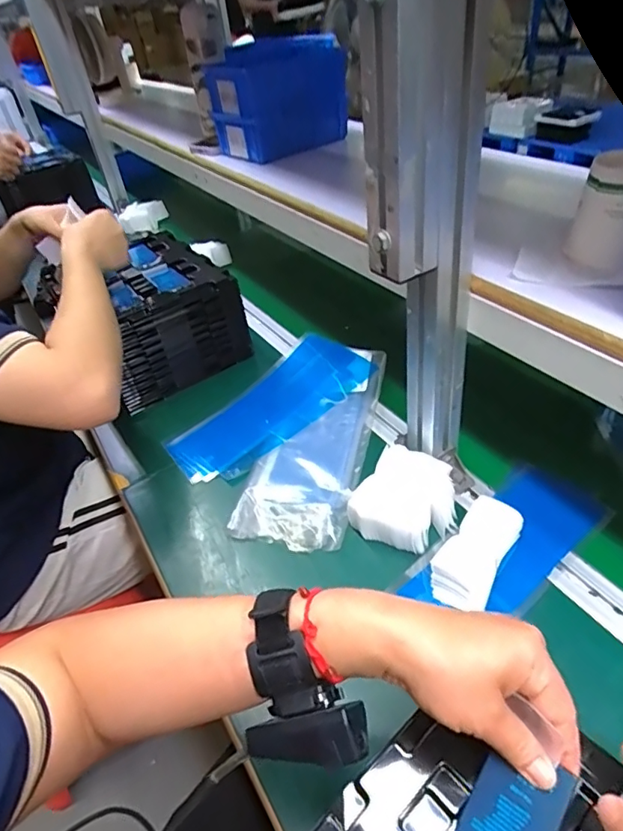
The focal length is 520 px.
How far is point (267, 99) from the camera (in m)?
0.739
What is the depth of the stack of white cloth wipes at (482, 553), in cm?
48.4
